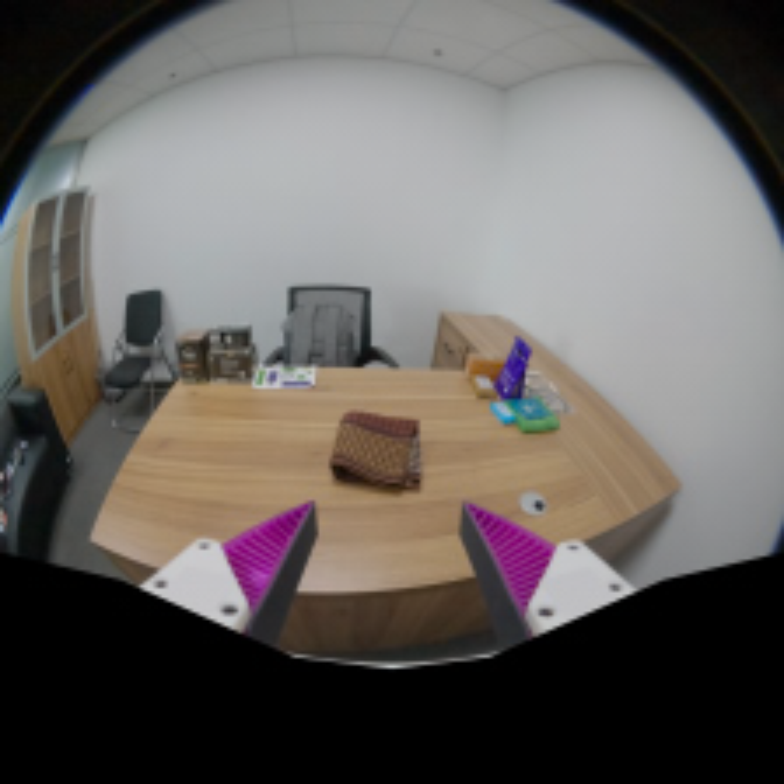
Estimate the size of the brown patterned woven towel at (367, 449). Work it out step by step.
True size ≈ 17.9 cm
Opposite edges: (334, 449), (418, 449)
Size in the image = 418 − 334 = 84 px
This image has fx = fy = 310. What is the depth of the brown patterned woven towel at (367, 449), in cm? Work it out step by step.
Distance from the camera = focal length × true size / size in the image = 310 × 17.9 / 84 = 66.1 cm
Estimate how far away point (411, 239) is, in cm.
181.4
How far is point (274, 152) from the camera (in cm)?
130.7
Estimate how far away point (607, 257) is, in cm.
98.6
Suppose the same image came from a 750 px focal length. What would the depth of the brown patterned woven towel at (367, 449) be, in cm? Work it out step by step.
Distance from the camera = focal length × true size / size in the image = 750 × 17.9 / 84 = 159.8 cm
